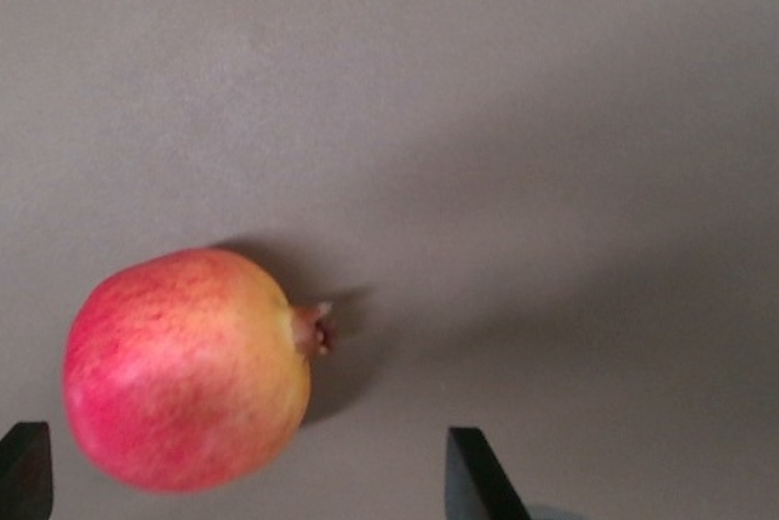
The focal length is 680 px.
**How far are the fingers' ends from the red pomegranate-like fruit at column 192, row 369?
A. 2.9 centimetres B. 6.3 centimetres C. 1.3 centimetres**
A

